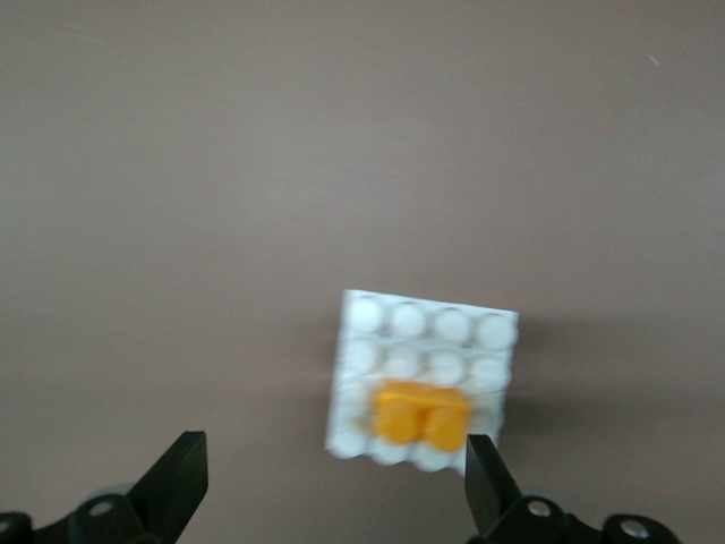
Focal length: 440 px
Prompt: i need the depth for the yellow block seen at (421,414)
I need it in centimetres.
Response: 29.9

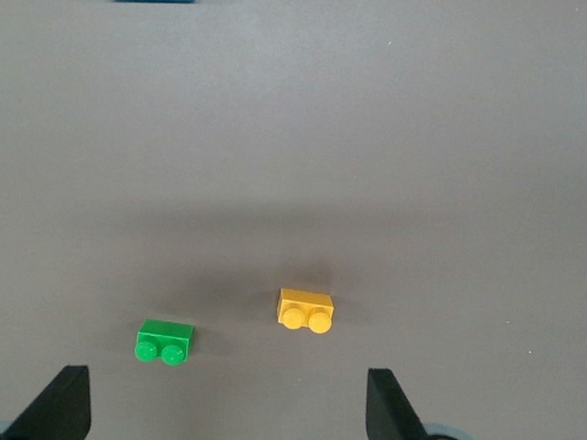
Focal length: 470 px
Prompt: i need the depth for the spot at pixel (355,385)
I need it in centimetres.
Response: 63.0

